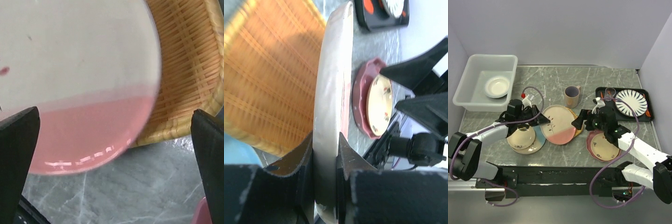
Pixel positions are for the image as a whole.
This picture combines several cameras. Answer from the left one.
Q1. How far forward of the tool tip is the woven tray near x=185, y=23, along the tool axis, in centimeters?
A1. About 9.9 cm

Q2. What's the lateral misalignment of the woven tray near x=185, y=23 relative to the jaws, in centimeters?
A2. Right: 5.7 cm

